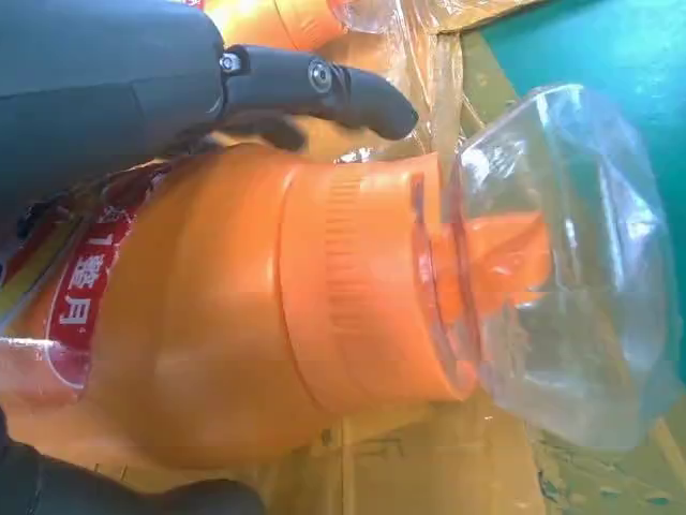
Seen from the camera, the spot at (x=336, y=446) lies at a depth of 0.122 metres.
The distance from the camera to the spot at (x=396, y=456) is 0.116 metres.
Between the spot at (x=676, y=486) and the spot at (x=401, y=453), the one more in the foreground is the spot at (x=676, y=486).
